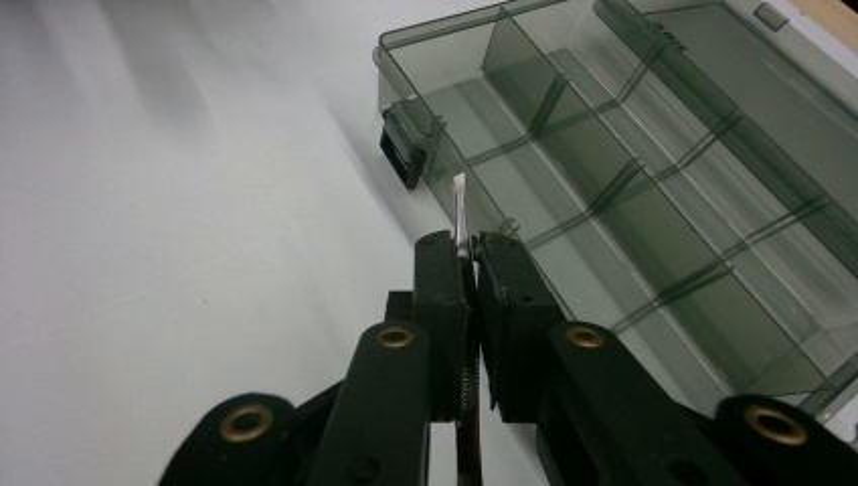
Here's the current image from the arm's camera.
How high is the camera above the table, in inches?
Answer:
Approx. 6.6 in.
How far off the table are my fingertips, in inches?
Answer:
Approx. 2.6 in.
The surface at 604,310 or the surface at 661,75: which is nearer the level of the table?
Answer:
The surface at 604,310.
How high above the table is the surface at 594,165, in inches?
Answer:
Approx. 0.9 in.
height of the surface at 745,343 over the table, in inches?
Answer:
Approx. 1.0 in.
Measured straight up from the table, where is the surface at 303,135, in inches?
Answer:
Approx. 0.0 in.
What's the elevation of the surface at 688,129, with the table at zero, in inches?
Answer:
Approx. 0.7 in.
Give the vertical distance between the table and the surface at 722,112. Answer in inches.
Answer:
Approx. 1.4 in.
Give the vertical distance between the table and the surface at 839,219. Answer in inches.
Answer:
Approx. 1.5 in.
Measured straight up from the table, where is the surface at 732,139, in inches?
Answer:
Approx. 1.2 in.
